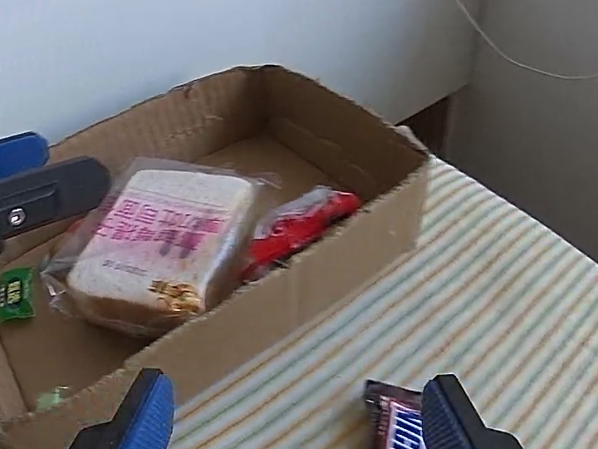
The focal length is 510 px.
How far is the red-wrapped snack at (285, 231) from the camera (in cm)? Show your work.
Physical span: about 5.6 cm
Opposite edges: (248, 255), (349, 192)
Apparent span = sqrt((349 - 248)^2 + (255 - 192)^2) = 119 px
Distance from the camera = focal length * physical span / apparent span = 510 * 5.6 / 119 = 24.0 cm
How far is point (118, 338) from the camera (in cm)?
25.8
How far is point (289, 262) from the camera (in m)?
0.215
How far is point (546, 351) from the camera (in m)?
0.245
